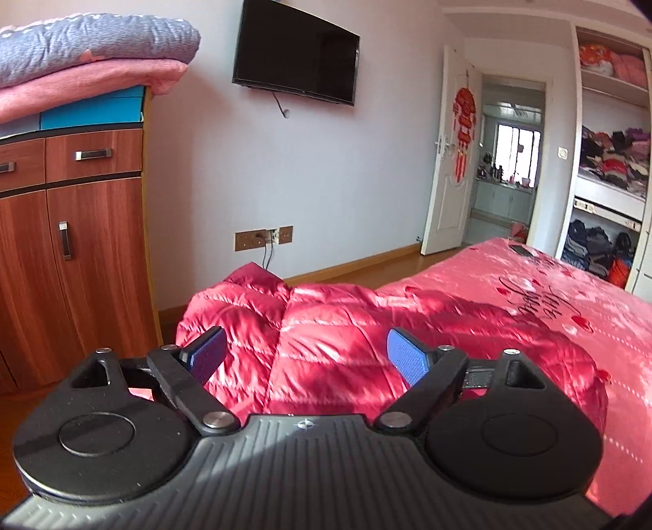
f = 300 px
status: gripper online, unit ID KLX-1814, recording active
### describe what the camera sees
A bedroom with a puffy red garment on a pink bed, a wooden cabinet on the left, a TV on the wall and an open door beside shelves of clothes, with a black gripper in the foreground.

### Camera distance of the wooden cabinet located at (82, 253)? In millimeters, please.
That's 600 millimetres.

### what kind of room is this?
a bedroom

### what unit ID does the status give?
The unit ID is KLX-1814.

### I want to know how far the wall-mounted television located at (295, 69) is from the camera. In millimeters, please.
The wall-mounted television located at (295, 69) sits about 1056 millimetres away.

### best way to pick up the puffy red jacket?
pinch a fold and lift gently

